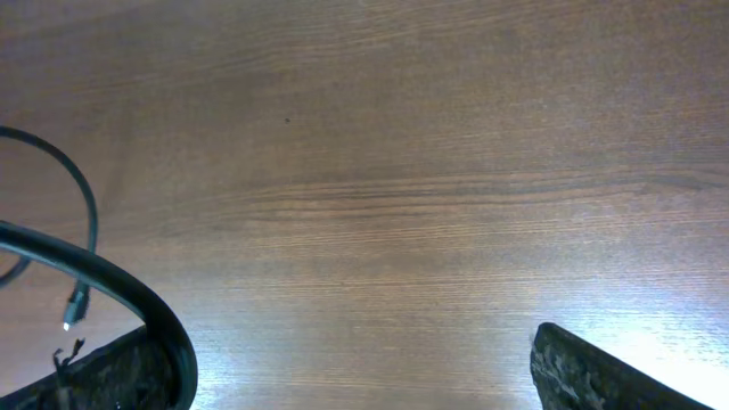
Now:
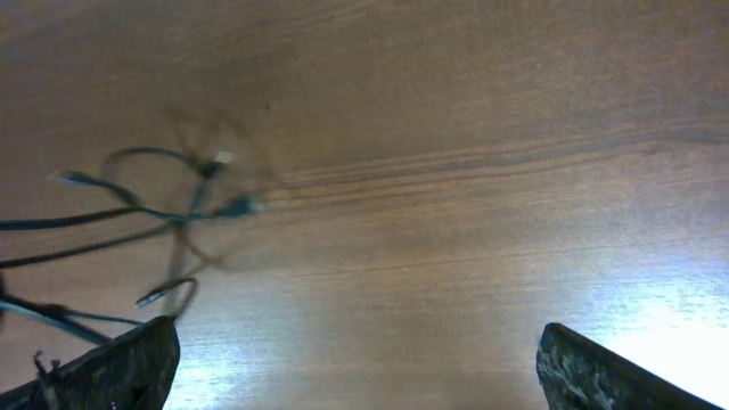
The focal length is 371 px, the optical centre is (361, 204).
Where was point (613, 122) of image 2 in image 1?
[609, 163]
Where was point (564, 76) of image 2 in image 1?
[567, 118]
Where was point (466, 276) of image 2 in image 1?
[467, 297]
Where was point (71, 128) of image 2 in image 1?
[83, 122]
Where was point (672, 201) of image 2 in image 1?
[659, 238]
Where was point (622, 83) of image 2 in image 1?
[618, 129]
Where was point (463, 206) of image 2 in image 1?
[468, 229]
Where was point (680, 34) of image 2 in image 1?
[668, 92]
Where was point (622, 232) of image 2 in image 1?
[614, 265]
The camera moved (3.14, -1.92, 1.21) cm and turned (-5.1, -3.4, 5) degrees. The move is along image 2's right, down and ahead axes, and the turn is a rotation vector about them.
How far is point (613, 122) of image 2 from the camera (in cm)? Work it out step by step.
In image 1: (609, 163)
Lens distortion: small
Corrected for the turn = (609, 163) rotated by (5.1, 3.4, -5) degrees = (640, 103)
Disparity in x = 640 − 613 = 27 px
Pixels from centre = 640 − 361 = 279 px
Depth = (focal length × move right − pixels from centre × move ahead) ÷ disparity = (371 × 3.14 − 279 × 1.21) ÷ 27 = (1164.94 − 337.59) ÷ 27 = 827.35 ÷ 27 = 30.6 cm
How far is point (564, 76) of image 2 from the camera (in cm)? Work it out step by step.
In image 1: (567, 118)
Lens distortion: small
Corrected for the turn = (567, 118) rotated by (5.1, 3.4, -5) degrees = (593, 59)
Disparity in x = 593 − 564 = 29 px
Pixels from centre = 593 − 361 = 232 px
Depth = (focal length × move right − pixels from centre × move ahead) ÷ disparity = (371 × 3.14 − 232 × 1.21) ÷ 29 = (1164.94 − 280.72) ÷ 29 = 884.22 ÷ 29 = 30.5 cm
